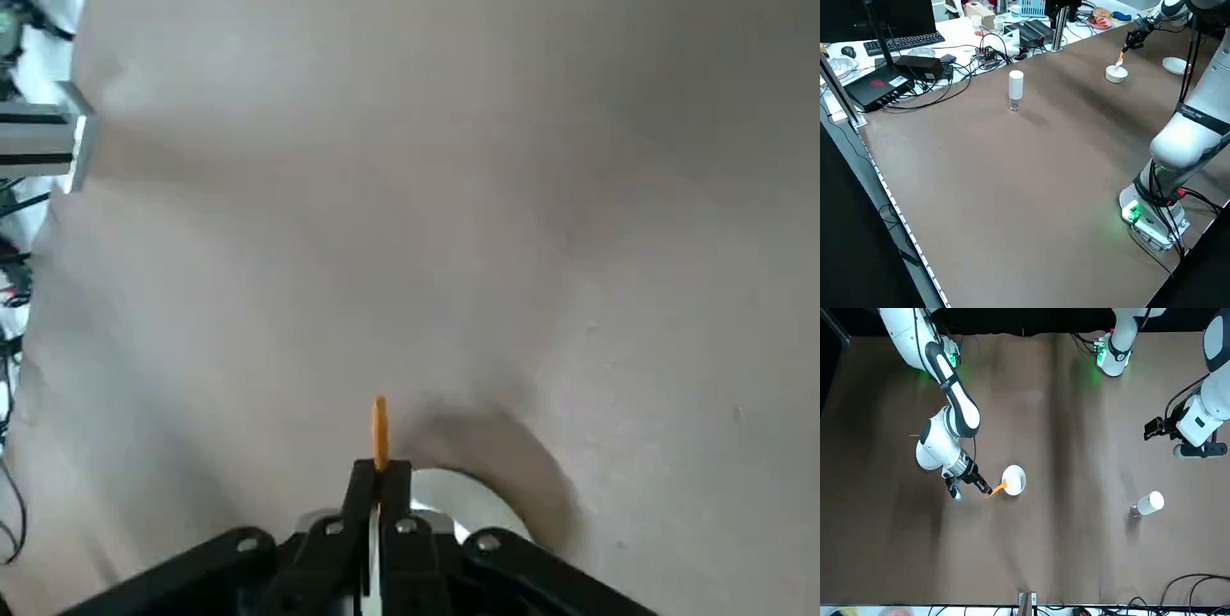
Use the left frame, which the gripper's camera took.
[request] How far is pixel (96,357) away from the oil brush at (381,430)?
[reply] 45.8 centimetres
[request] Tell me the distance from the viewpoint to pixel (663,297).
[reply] 19.9 centimetres
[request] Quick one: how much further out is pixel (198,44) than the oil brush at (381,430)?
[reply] 14.0 centimetres
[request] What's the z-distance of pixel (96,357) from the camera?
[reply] 49.7 centimetres
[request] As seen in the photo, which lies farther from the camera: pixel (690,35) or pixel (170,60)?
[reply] Pixel (170,60)
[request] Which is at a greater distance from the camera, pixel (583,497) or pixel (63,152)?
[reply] Pixel (63,152)
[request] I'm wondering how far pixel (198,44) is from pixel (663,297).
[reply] 29.6 centimetres
